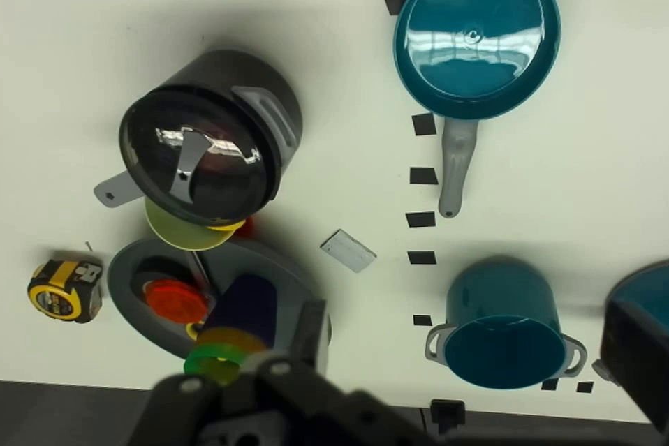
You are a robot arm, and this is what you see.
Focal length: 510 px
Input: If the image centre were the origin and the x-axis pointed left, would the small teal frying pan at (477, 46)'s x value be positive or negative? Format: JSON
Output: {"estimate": "negative"}
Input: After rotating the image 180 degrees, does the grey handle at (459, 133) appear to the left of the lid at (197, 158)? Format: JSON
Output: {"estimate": "yes"}
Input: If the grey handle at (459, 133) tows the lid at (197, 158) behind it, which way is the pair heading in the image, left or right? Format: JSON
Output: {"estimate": "right"}
